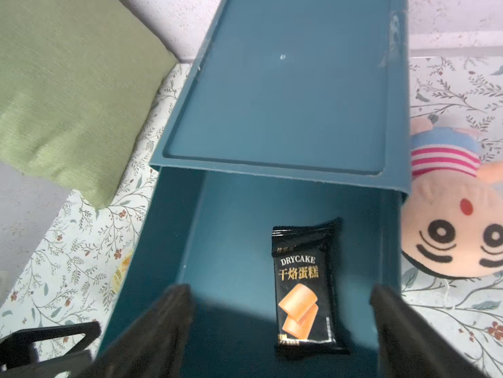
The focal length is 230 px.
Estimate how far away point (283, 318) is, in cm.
16.7
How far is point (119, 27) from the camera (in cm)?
48.8
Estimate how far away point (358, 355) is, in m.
0.16
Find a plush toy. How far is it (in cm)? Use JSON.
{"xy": [461, 231], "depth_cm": 21.8}
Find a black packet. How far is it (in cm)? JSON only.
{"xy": [300, 263], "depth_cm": 17.6}
